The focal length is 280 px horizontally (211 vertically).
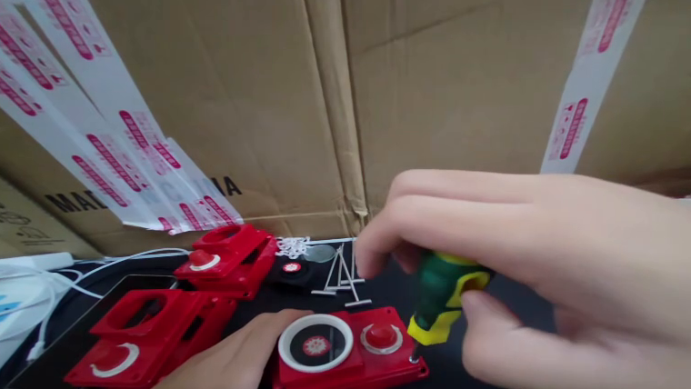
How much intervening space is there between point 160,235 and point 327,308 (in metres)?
0.28

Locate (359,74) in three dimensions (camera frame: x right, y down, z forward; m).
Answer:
(0.015, -0.144, 0.311)

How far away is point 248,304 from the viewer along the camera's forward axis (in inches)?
12.07

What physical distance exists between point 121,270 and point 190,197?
0.18 m

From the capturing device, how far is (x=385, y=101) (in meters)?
0.33

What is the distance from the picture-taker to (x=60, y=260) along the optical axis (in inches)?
16.07

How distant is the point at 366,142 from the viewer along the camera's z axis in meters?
0.35

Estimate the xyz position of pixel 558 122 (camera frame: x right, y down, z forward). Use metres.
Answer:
(0.238, -0.101, 0.335)

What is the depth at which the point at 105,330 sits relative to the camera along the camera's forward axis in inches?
8.92

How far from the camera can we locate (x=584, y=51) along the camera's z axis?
29.9cm

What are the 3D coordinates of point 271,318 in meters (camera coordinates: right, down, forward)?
(-0.055, 0.122, 0.193)

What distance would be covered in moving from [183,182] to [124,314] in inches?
7.79

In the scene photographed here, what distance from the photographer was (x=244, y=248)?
0.34 m

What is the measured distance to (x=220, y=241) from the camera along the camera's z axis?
1.125 ft

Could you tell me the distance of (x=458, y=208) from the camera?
83mm
